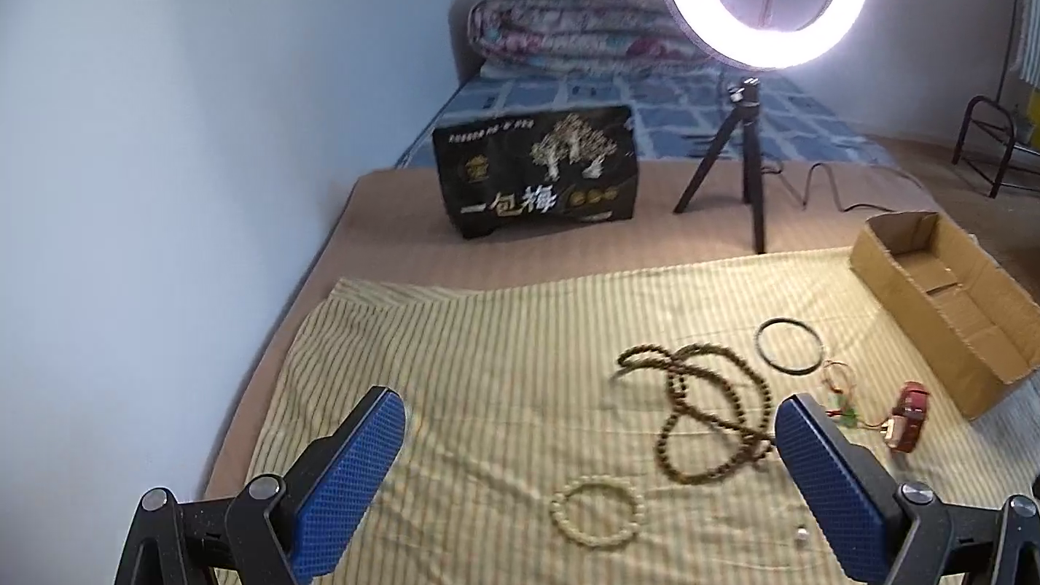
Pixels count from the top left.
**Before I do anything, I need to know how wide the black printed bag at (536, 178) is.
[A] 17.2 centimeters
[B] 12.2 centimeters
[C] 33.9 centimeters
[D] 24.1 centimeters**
B

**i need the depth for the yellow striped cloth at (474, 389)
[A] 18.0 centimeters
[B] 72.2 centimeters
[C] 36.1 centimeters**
C

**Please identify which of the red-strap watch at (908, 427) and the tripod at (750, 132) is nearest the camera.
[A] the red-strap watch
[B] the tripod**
A

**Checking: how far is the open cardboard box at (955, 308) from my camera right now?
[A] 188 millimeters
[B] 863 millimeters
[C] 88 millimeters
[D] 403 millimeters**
D

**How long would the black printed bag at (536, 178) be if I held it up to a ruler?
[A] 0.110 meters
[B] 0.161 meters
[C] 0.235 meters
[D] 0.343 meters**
C

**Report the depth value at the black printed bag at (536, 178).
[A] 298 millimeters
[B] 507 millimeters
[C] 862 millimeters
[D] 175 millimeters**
B

